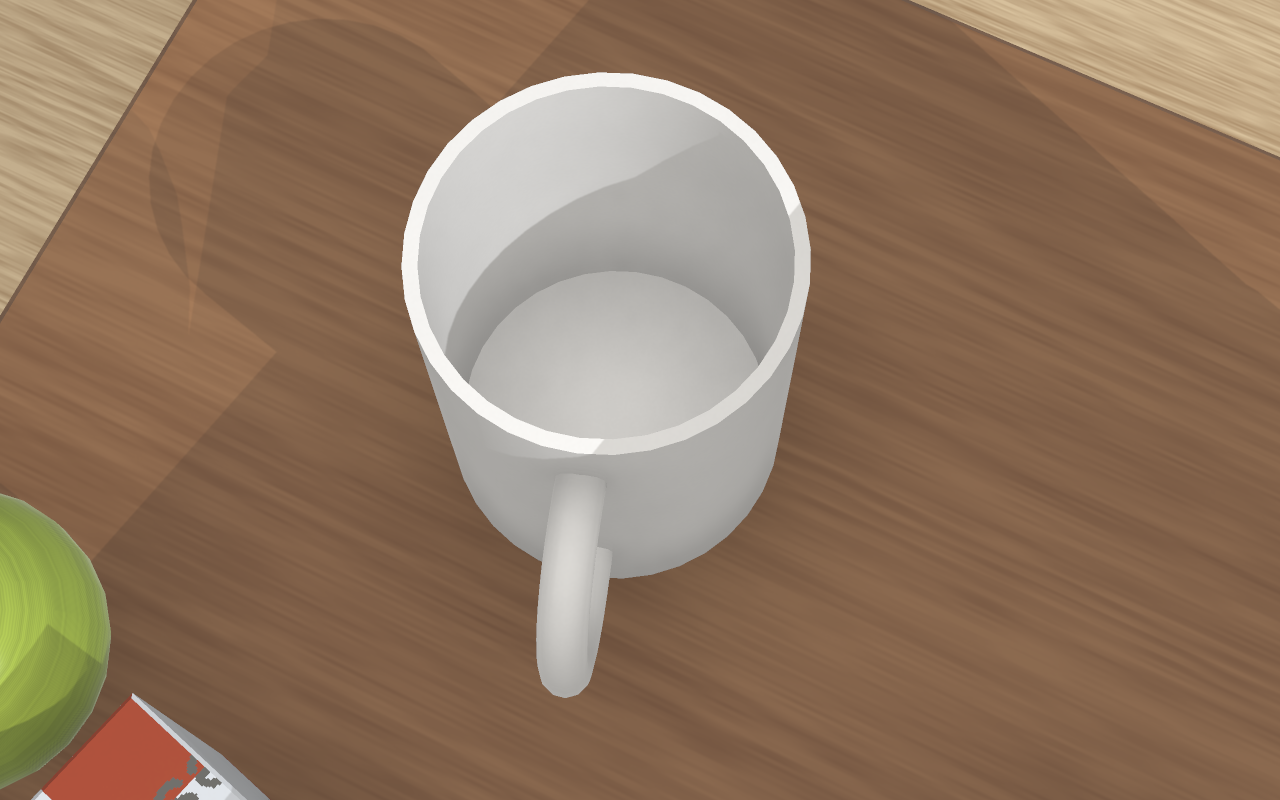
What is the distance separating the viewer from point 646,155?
0.43m

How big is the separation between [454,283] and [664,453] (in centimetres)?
7.8

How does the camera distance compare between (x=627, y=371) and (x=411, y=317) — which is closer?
(x=411, y=317)

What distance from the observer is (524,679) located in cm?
47.5

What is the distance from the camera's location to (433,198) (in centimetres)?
40.0

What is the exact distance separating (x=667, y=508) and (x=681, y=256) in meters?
0.08

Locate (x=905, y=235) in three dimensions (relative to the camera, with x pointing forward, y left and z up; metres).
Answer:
(0.507, -0.064, 0.040)

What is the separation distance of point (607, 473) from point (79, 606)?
122 mm

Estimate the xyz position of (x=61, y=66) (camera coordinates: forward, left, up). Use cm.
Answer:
(119.3, 33.0, 19.0)

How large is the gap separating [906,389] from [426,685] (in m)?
0.13

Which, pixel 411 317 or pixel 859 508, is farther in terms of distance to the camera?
pixel 859 508

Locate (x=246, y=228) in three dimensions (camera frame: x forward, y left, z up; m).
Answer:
(0.508, 0.096, 0.042)

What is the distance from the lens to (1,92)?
3.899 feet

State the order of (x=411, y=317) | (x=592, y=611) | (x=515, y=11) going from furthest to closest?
(x=515, y=11) > (x=592, y=611) > (x=411, y=317)

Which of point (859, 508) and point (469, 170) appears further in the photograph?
point (859, 508)

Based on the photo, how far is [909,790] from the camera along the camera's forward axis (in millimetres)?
467

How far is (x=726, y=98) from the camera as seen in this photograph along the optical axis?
0.52 meters

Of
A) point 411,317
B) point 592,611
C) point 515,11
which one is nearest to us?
point 411,317

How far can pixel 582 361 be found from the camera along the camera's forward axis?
49.3cm

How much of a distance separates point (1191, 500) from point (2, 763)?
0.887ft

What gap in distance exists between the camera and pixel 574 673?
40.7cm

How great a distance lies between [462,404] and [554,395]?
102 millimetres

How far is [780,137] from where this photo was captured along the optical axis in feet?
1.69
